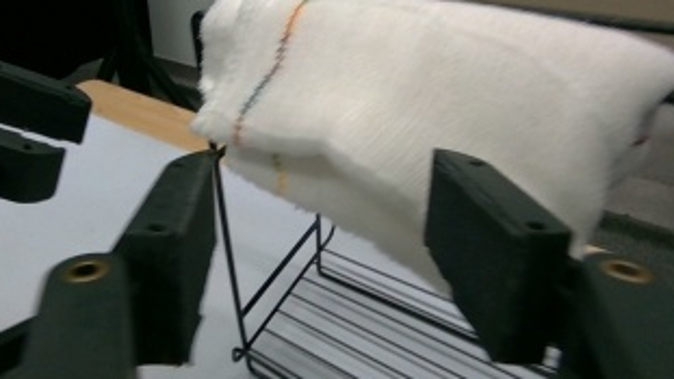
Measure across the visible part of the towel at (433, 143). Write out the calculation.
Real size ≈ 13.1 cm
Edge pixels: (204, 102), (622, 178)
Apparent size = √((622 − 204)² + (178 − 102)²) = 425 px
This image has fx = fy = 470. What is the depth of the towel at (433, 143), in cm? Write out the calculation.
Depth = focal length × real size / apparent size = 470 × 13.1 / 425 = 14.5 cm
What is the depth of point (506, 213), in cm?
7.5
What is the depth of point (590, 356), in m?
0.06
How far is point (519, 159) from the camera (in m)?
0.12
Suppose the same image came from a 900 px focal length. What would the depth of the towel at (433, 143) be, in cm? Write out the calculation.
Depth = focal length × real size / apparent size = 900 × 13.1 / 425 = 27.7 cm
